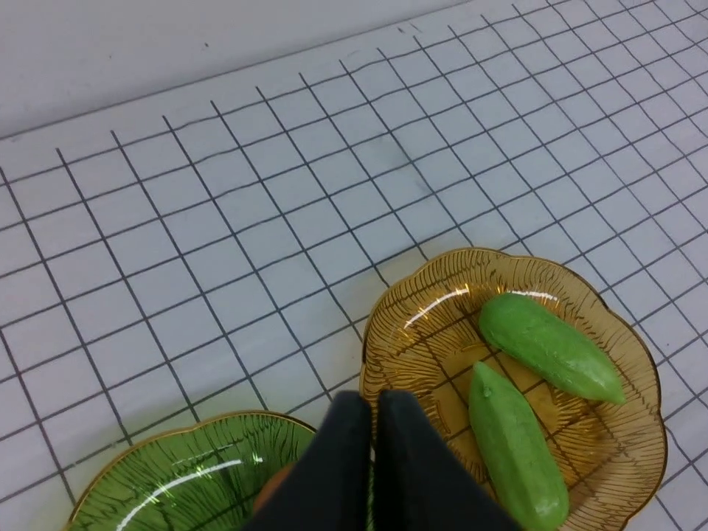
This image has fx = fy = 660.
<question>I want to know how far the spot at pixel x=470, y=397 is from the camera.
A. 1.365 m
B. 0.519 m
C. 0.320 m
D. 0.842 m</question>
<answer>B</answer>
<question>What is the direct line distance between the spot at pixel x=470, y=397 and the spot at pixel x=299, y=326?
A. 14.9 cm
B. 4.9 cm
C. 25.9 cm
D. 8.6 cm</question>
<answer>A</answer>
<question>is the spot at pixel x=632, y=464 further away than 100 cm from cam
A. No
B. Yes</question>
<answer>A</answer>
